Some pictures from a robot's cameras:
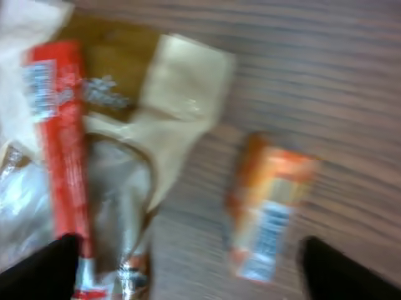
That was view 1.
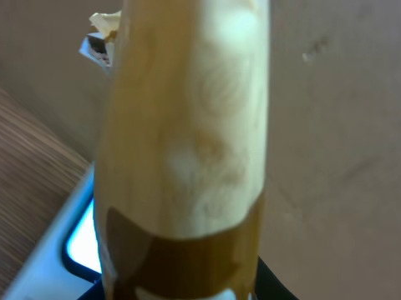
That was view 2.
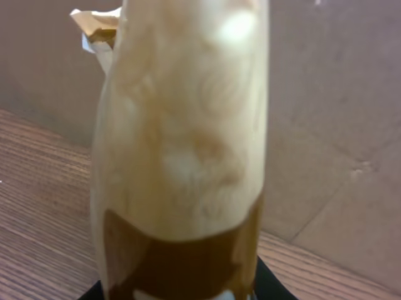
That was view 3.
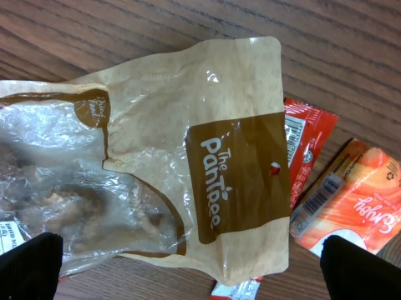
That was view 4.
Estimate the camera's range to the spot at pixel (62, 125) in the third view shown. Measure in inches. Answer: 12.5 inches
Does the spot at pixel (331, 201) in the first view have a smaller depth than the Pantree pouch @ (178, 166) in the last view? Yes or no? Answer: no
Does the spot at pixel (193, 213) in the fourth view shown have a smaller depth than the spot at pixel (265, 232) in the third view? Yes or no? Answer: yes
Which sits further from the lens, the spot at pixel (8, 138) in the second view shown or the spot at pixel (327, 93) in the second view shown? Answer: the spot at pixel (8, 138) in the second view shown
